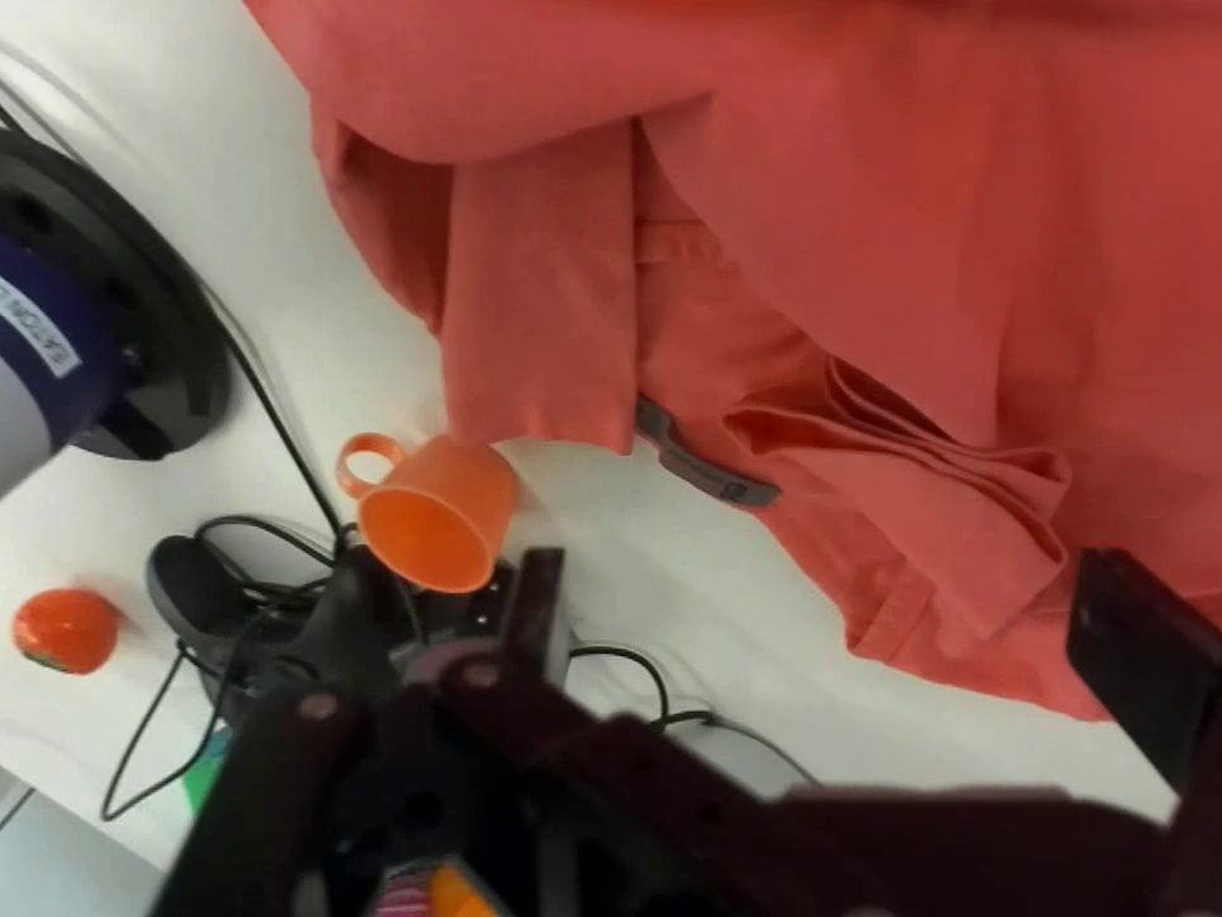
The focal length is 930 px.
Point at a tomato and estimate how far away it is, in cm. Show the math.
Location: (65, 632)
Edge pixels: (51, 668), (81, 587)
Span in pixels = sqrt((81 - 51)**2 + (668 - 587)**2) = 86 px
Actual span ~ 5.0 cm
Distance = focal length * actual span / span in pixels = 930 * 5.0 / 86 = 54.1 cm
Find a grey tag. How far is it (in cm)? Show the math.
Location: (705, 473)
Edge pixels: (636, 419), (762, 506)
Span in pixels = sqrt((762 - 636)**2 + (506 - 419)**2) = 153 px
Actual span ~ 5.4 cm
Distance = focal length * actual span / span in pixels = 930 * 5.4 / 153 = 32.8 cm
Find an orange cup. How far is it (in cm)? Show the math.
Location: (439, 508)
Edge pixels: (405, 577), (436, 437)
Span in pixels = sqrt((436 - 405)**2 + (577 - 437)**2) = 143 px
Actual span ~ 5.7 cm
Distance = focal length * actual span / span in pixels = 930 * 5.7 / 143 = 37.1 cm
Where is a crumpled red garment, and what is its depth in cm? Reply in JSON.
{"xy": [834, 254], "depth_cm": 23.8}
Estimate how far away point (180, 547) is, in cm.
48.3
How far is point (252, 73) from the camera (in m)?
0.296
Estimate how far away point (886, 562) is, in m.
0.333
